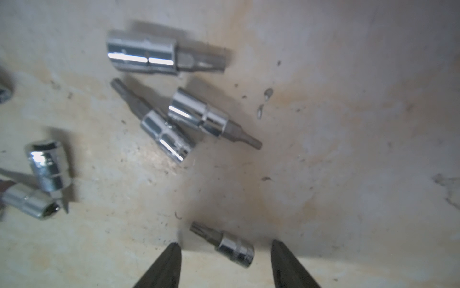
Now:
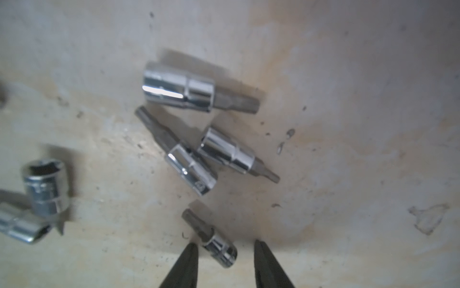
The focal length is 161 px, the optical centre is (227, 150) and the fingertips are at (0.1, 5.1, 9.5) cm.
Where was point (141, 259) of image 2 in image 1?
[141, 241]
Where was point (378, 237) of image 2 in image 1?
[399, 215]
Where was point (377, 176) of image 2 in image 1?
[382, 137]
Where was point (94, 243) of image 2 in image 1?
[97, 223]
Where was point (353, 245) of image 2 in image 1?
[368, 225]
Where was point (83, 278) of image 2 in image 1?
[93, 261]
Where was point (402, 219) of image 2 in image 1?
[426, 191]
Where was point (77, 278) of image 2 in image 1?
[88, 260]
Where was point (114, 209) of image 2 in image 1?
[110, 188]
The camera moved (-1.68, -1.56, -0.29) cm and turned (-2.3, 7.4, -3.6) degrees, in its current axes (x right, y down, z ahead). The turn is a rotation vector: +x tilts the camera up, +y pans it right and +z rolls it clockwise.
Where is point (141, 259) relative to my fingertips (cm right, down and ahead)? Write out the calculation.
Match in image 1: (141, 241)
Lens distortion: small
Without the rotation = (141, 241) rotated by (2.3, -7.4, 3.6) degrees = (109, 233)
Disparity in x = 109 − 141 = -32 px
Pixels from centre = 109 − 227 = -118 px
Depth = (focal length × move right − pixels from centre × move ahead) / disparity = (161 × (-1.68) − (-118) × (-0.29)) / (-32) = (-270.48 − 34.22) / (-32) = -304.7 / (-32) = 9.5 cm
Right of the camera ≈ -5.0 cm
Down from the camera ≈ 5.9 cm
From the fingertips = (right, down, depth) − fingertips = (-5.0, 5.9, 9.5) − (0.1, 5.1, 9.5) = (-5.1, 0.8, 0.0) cm
Would the fingertips close on that exact spot? no
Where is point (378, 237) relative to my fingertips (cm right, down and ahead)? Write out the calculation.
Match in image 1: (399, 215)
Lens distortion: small, but non-square pixels can throw off triangulation
Depth by eye ≈ 9.5 cm
Right of the camera ≈ 9.0 cm
Down from the camera ≈ 4.7 cm
From the fingertips = (right, down, depth) − fingertips = (9.0, 4.7, 9.5) − (0.1, 5.1, 9.5) = (8.9, -0.4, 0.0) cm
Would the fingertips close on that exact spot? no
